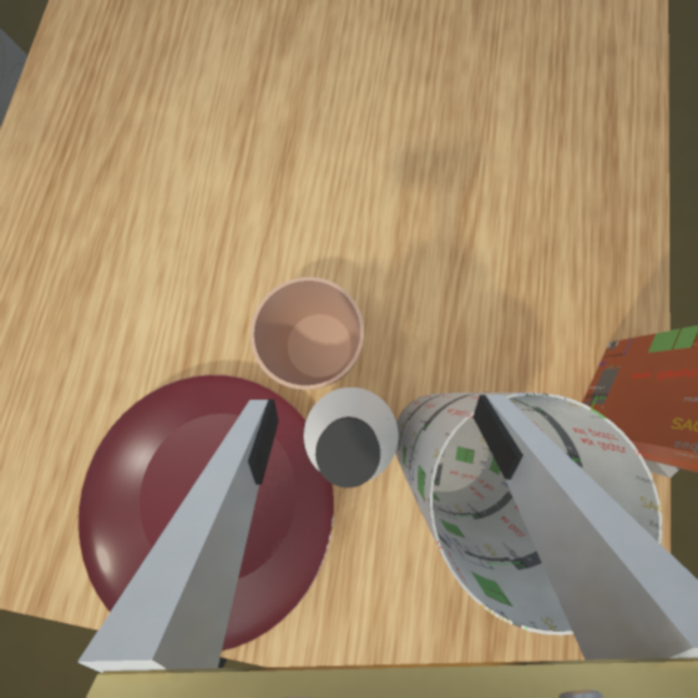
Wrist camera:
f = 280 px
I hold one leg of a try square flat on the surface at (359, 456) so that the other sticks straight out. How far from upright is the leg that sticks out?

0°

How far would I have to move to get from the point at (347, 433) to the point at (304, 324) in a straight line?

19.5 cm

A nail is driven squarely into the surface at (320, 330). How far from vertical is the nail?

0°

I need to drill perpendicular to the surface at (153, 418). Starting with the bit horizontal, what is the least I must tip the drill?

62°

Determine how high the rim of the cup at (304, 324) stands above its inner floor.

7.2 cm

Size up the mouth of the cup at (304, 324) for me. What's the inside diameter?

8.9 cm

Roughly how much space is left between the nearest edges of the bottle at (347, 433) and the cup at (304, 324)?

0.7 cm

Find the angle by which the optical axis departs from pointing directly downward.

9°

